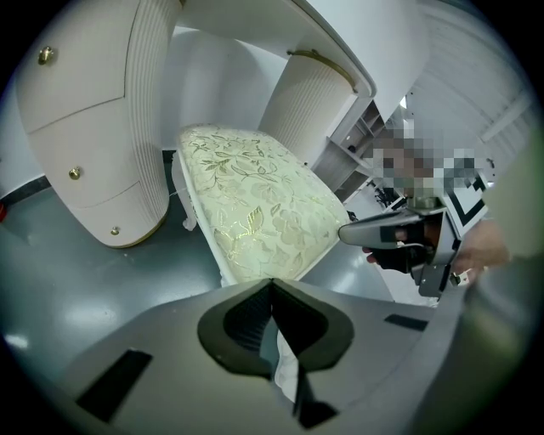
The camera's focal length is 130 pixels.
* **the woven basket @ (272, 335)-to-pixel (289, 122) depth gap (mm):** Woven basket not visible.
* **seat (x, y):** (256, 217)
